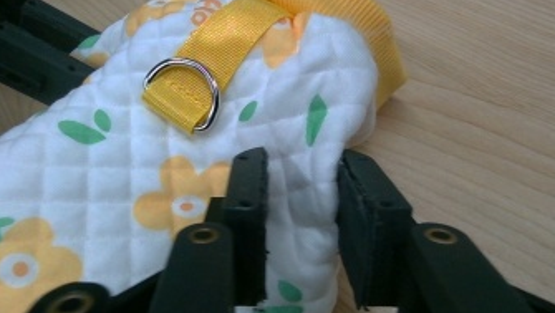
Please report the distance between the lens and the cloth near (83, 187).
0.09 meters
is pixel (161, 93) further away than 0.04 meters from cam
Yes
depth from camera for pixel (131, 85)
0.10 meters
